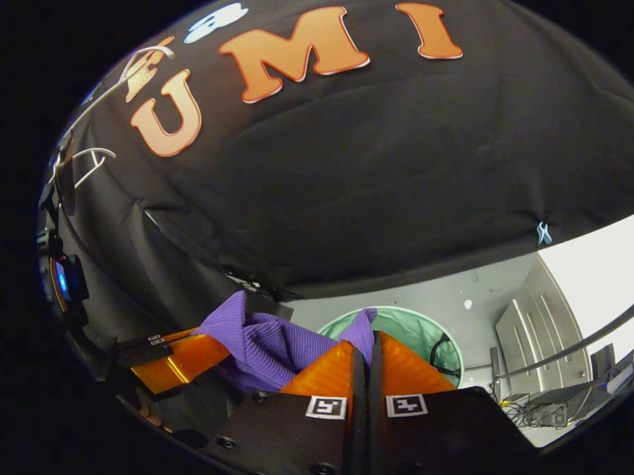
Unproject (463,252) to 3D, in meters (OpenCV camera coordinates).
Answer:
(0.718, 0.087, 0.933)

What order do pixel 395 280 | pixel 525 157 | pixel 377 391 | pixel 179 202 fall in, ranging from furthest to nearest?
pixel 395 280 → pixel 179 202 → pixel 525 157 → pixel 377 391

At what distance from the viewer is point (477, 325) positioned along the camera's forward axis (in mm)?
748

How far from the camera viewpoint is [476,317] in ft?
2.58

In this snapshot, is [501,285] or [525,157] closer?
[525,157]

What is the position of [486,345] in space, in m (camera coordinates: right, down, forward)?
(0.703, 0.545, 0.648)

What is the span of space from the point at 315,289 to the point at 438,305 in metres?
0.68

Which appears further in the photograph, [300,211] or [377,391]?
[300,211]

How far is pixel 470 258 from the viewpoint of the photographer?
3.100 feet

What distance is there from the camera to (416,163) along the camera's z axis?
2.090 feet

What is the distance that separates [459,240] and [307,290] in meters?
0.87

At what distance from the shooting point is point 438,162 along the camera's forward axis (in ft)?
2.03

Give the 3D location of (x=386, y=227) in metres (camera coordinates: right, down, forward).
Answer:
(0.275, -0.045, 0.853)

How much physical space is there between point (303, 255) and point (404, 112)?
77.5cm

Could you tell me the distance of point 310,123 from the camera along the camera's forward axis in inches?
22.58

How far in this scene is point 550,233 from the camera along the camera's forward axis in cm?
70.5

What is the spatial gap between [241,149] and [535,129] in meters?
1.06

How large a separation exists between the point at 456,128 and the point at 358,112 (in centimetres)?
31.6

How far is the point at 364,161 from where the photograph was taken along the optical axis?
25.82 inches

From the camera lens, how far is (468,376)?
58.6 cm

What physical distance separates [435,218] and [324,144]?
1.762 ft

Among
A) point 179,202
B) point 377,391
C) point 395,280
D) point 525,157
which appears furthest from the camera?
point 395,280
